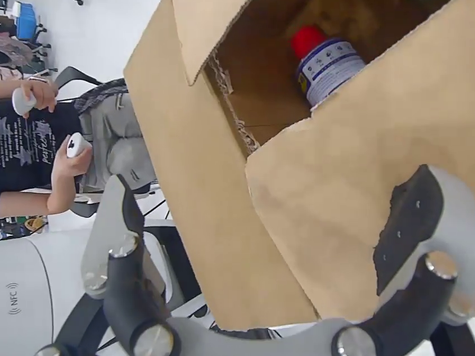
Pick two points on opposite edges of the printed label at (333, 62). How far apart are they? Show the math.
True size ≈ 6.4 cm
Endpoints: (301, 88), (352, 47)
Size in pixels = √((352 − 301)² + (88 − 47)²) = 65 px
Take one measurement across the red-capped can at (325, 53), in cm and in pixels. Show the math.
True size ≈ 5.9 cm
Endpoints: (296, 77), (343, 39)
Size in pixels = √((343 − 296)² + (77 − 39)²) = 60 px
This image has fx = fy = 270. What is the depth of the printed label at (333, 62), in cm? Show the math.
Depth = focal length × true size ÷ size in pixels = 270 × 6.4 ÷ 65 = 26.6 cm
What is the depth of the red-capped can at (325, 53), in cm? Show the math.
Depth = focal length × true size ÷ size in pixels = 270 × 5.9 ÷ 60 = 26.6 cm
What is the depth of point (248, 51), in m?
0.272
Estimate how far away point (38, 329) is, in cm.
31.4
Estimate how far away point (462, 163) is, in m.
0.109
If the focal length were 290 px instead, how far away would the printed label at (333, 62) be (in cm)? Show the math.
Depth = focal length × true size ÷ size in pixels = 290 × 6.4 ÷ 65 = 28.6 cm
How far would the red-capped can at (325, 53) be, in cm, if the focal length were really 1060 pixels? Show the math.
Depth = focal length × true size ÷ size in pixels = 1060 × 5.9 ÷ 60 = 104.2 cm
